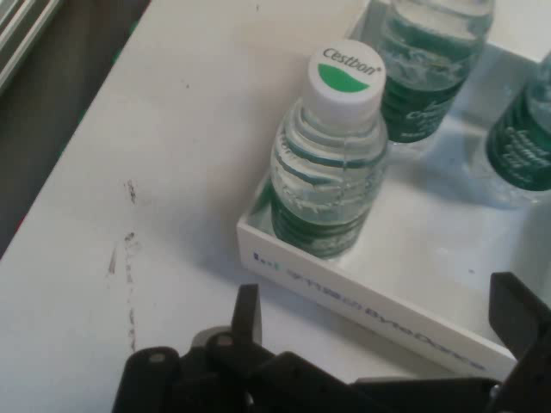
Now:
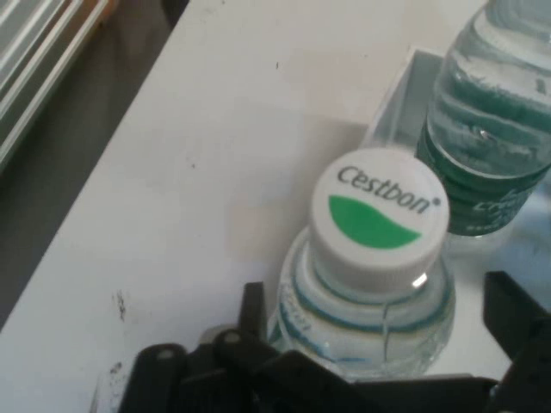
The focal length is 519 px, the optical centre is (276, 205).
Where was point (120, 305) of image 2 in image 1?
[130, 190]
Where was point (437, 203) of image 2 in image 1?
[379, 70]
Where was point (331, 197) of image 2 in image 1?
[319, 64]
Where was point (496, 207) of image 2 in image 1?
[422, 116]
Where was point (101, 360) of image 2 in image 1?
[117, 232]
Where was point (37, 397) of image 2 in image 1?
[66, 258]
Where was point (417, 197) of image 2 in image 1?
[368, 66]
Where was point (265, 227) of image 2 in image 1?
[247, 137]
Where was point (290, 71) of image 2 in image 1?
[268, 13]
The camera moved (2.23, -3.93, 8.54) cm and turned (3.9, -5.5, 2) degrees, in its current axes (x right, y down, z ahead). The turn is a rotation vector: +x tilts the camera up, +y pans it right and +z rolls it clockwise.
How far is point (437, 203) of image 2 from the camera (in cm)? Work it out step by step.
Match in image 1: (379, 70)
Lens distortion: small
With the camera's turn undone = (379, 70) rotated by (-3.9, 5.5, -2) degrees = (426, 100)
Disparity in y = 100 - 203 = -103 px
Pixels from centre = 100 - 205 = -105 px
Depth = (focal length * move down - pixels from centre * move ahead) / disparity = (519 * (-3.93) - (-105) * 8.54) / (-103) = (-2039.67 - (-896.7)) / (-103) = -1142.97 / (-103) = 11.1 cm
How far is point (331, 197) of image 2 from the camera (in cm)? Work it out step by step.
Match in image 1: (319, 64)
Lens distortion: small
With the camera's turn undone = (319, 64) rotated by (-3.9, 5.5, -2) degrees = (364, 98)
Disparity in y = 98 - 197 = -99 px
Pixels from centre = 98 - 205 = -107 px
Depth = (focal length * move down - pixels from centre * move ahead) / disparity = (519 * (-3.93) - (-107) * 8.54) / (-99) = (-2039.67 - (-913.78)) / (-99) = -1125.89 / (-99) = 11.4 cm
